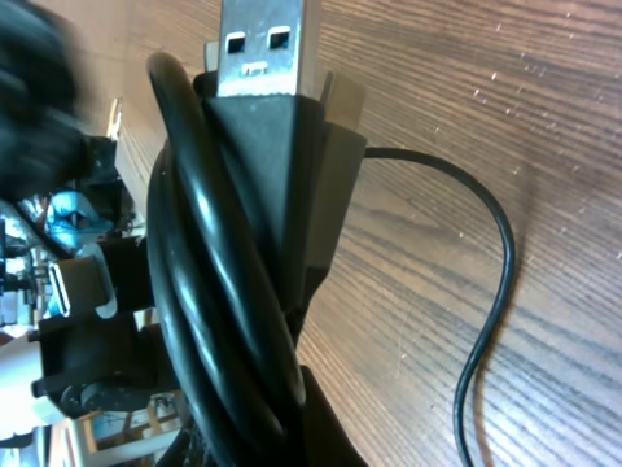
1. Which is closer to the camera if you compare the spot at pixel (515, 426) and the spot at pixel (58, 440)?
The spot at pixel (515, 426).
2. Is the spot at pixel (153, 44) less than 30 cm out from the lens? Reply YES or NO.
NO.
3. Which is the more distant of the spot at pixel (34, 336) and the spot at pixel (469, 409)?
The spot at pixel (34, 336).
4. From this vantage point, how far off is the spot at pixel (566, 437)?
19.2 cm.
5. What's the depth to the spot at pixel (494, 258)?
21.6 cm.
